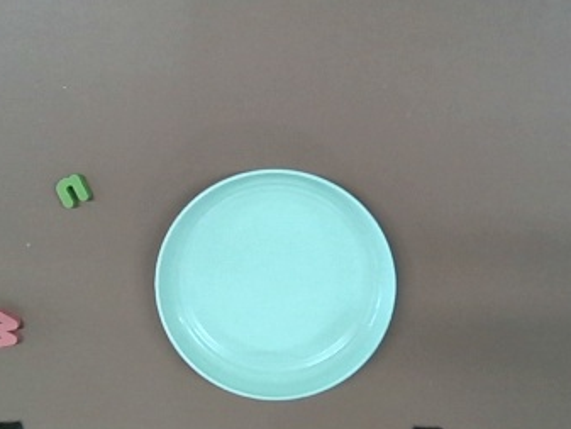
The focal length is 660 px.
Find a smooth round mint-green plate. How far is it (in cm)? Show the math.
Pixel: (275, 284)
Opposite edges: (156, 284), (395, 284)
Span in the image = 395 - 156 = 239 px
True span ≈ 19.9 cm
Depth = focal length × true span / span in the image = 660 × 19.9 / 239 = 55.0 cm
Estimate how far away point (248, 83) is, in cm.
53.6
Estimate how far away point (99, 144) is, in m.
0.551
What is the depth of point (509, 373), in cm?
57.2
